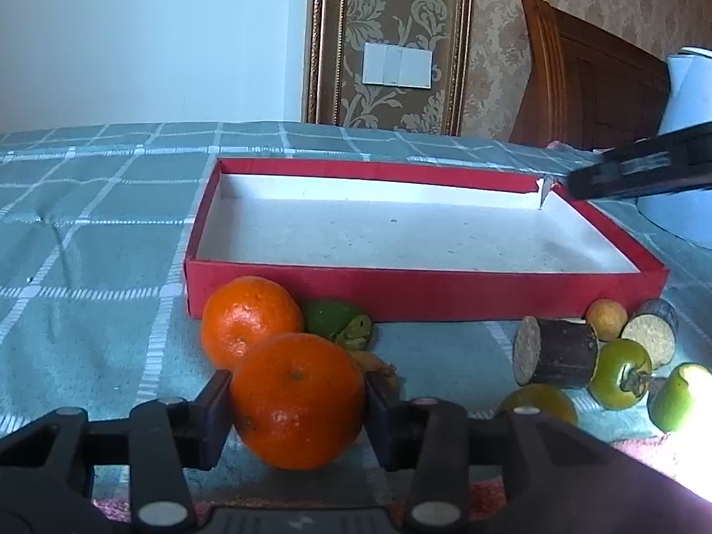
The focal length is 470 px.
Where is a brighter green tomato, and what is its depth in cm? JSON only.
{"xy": [619, 380], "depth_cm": 17.1}
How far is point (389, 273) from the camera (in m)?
0.221
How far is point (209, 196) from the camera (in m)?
0.320
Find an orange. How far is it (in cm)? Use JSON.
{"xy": [297, 389], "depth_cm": 12.5}
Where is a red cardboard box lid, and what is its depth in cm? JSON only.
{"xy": [404, 242], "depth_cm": 32.9}
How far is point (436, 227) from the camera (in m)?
0.357
